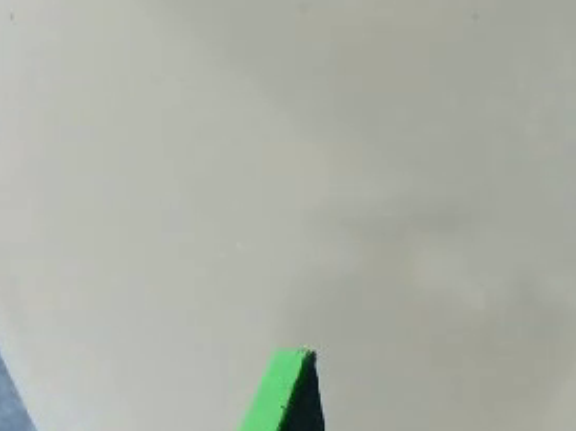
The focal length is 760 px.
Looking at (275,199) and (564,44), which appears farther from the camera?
(275,199)

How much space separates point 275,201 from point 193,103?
8.5cm

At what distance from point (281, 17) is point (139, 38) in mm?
104

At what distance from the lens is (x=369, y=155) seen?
45.4 centimetres

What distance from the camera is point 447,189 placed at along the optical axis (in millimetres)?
440

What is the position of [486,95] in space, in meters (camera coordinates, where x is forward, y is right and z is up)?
(0.429, 0.116, 0.070)

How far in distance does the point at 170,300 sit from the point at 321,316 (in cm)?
10.5

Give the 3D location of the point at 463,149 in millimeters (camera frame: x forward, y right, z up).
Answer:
(436, 103, 38)

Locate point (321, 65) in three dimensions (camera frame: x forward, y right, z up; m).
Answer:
(0.460, 0.020, 0.092)

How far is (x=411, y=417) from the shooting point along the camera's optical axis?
45.6 centimetres

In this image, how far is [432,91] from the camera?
1.440ft

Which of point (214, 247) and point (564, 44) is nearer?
point (564, 44)

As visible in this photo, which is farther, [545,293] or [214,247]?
[214,247]

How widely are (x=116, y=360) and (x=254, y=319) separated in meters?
0.112

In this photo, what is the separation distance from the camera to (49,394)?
54.2 centimetres

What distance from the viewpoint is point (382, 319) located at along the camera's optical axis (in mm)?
458

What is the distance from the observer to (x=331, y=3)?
455 mm

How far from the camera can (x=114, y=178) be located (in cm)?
51.2

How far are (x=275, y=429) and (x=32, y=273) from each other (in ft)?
1.514

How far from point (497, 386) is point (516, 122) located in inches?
6.28

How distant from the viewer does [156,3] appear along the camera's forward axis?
1.622ft
